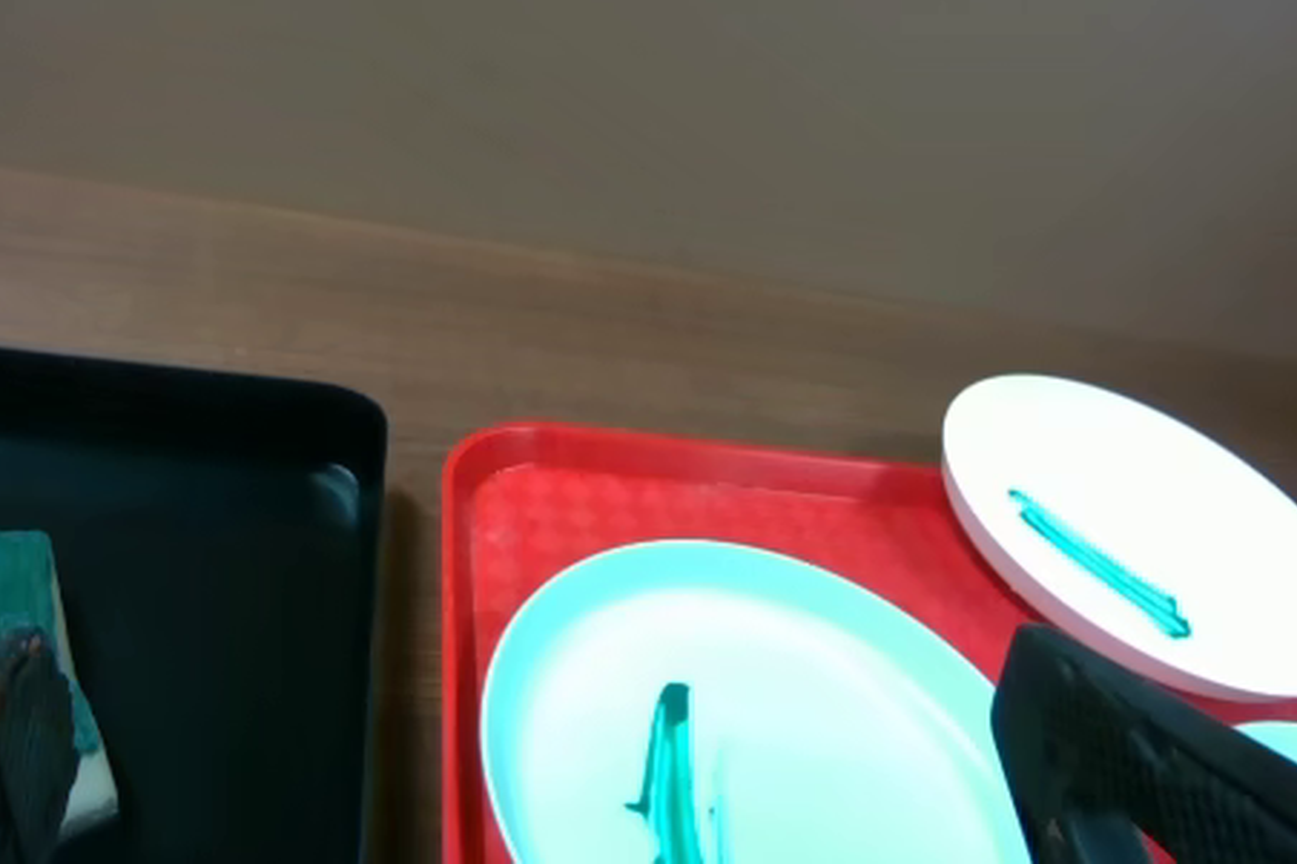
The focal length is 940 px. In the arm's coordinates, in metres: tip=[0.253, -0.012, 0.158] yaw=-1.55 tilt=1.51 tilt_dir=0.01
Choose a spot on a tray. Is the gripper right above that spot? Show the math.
Tray: at (193, 477)
Going straight down, the gripper lands: below the image
Error right in the image ≈ -0.102 m
Error up in the image ≈ 0.222 m
Image right, in the arm's axes = (cos(yaw), sin(yaw)) = (cos(-1.55), sin(-1.55)) = (0.021, -1.000)
Image up, in the arm's axes = (-sin(yaw), cos(yaw)) = (1.000, 0.021)
Move = error right · image right + error up · image up = -0.102 · (0.021, -1.000) + 0.222 · (1.000, 0.021) = (0.220, 0.107) m
Target = tip + move = (0.253, -0.012) + (0.220, 0.107) = (0.473, 0.095) m
Length of the move = √(0.220² + 0.107²) = 0.245 m
Lined up (within 0.02 m)? 0.245 ≥ 0.02, so no
